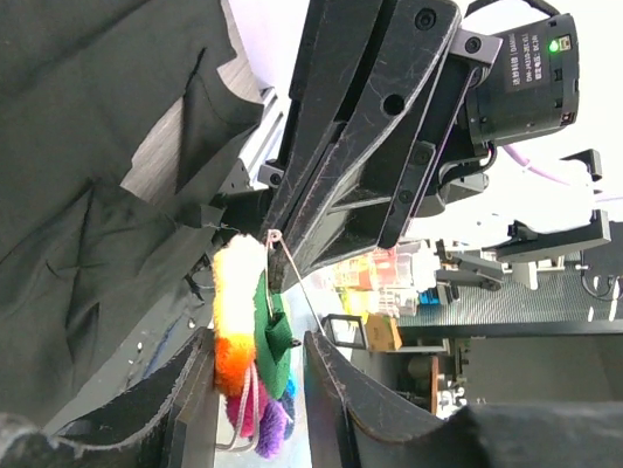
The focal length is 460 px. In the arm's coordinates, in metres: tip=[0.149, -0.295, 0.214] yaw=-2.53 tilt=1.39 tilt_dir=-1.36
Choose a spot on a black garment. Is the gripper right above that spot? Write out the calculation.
Black garment: at (32, 262)
Spot straight below the gripper: (260, 333)
Offset right in the image ≈ 0.058 m (as if seen from straight overhead; perspective puts the point's pixel left of the landing spot)
Offset up in the image ≈ 0.063 m
Image right, in the arm's axes = (cos(yaw), sin(yaw)) = (cos(-2.53), sin(-2.53)) = (-0.819, -0.574)
Image up, in the arm's axes = (-sin(yaw), cos(yaw)) = (0.574, -0.819)
Move = offset right × image right + offset up × image up = 0.058 × (-0.819, -0.574) + 0.063 × (0.574, -0.819) = (-0.011, -0.085) m
Target = tip + move = (0.149, -0.295) + (-0.011, -0.085) = (0.138, -0.380) m
Distance to move = √((-0.011)² + (-0.085)²) = 0.086 m
Lined up (within 0.02 m)? 0.086 ≥ 0.02, so no
